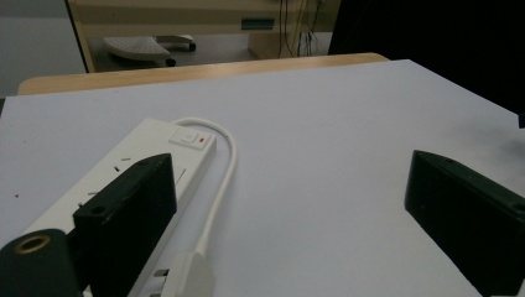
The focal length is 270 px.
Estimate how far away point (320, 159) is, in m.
0.335
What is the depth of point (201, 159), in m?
0.268
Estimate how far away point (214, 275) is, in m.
0.206
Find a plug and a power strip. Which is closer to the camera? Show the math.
Plug: at (190, 280), depth ≈ 16.5 cm
Power strip: at (157, 137), depth ≈ 28.3 cm
Depths: 16.5 < 28.3
Closer to the camera: plug
